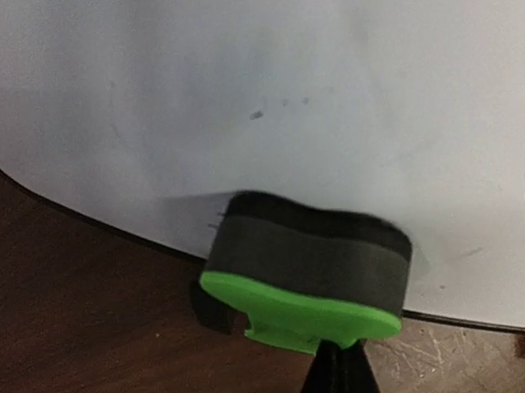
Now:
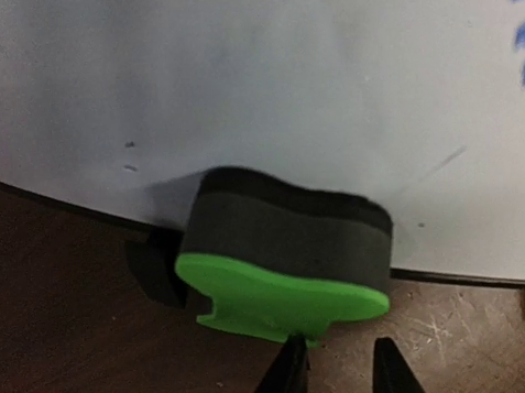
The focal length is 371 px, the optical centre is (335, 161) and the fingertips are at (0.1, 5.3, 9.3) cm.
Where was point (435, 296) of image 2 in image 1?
[442, 334]
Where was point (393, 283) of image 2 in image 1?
[408, 321]
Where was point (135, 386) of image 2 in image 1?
out of view
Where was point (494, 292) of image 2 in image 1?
[493, 334]
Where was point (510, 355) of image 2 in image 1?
[501, 386]
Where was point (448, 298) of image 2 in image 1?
[453, 336]
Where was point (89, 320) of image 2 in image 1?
[132, 335]
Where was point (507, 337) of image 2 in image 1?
[501, 371]
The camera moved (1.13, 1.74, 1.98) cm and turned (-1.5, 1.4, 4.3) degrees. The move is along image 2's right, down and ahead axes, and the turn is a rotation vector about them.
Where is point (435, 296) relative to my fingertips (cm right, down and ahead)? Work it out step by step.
In image 1: (442, 334)
Lens distortion: too large to triangulate
Depth by eye ≈ 12.4 cm
Right of the camera ≈ 3.6 cm
Down from the camera ≈ 4.8 cm
Offset = (right, down, depth) - fingertips = (3.6, 4.8, 12.4) - (0.1, 5.3, 9.3) = (3.5, -0.5, 3.1) cm
Between the fingers? no
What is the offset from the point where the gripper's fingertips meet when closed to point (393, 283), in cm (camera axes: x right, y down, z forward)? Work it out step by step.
In image 1: (408, 321)
Lens distortion: too large to triangulate
Depth by eye ≈ 12.3 cm
Right of the camera ≈ 2.0 cm
Down from the camera ≈ 4.2 cm
Offset = (right, down, depth) - fingertips = (2.0, 4.2, 12.3) - (0.1, 5.3, 9.3) = (1.9, -1.1, 3.0) cm
Between the fingers? no
